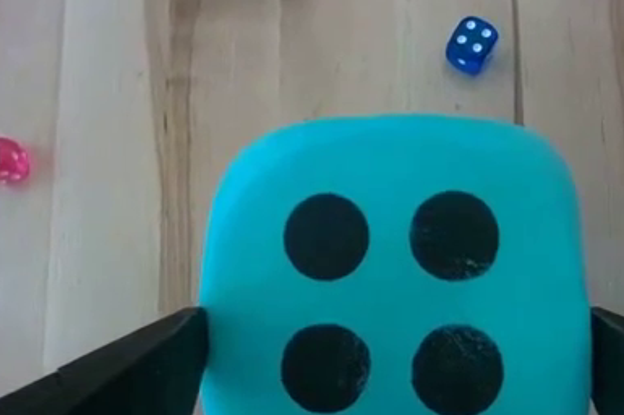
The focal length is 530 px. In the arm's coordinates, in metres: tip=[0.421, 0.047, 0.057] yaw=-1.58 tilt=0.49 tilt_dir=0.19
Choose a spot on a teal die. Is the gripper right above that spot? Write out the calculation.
Teal die: at (389, 315)
Spot straight below the gripper: (394, 326)
Error right in the picture ~ 0.000 m
Error up in the picture ~ 0.002 m
Picture right, in the arm's axes = (cos(yaw), sin(yaw)) = (cos(-1.58), sin(-1.58)) = (-0.009, -1.000)
Picture up, in the arm's axes = (-sin(yaw), cos(yaw)) = (1.000, -0.009)
Move = error right * picture right + error up * picture up = 0.000 * (-0.009, -1.000) + 0.002 * (1.000, -0.009) = (0.002, 0.000) m
Target = tip + move = (0.421, 0.047) + (0.002, 0.000) = (0.423, 0.047) m
Distance to move = sqrt(0.002**2 + 0.000**2) = 0.002 m
Lined up (within 0.02 m)? 0.002 < 0.02, so yes
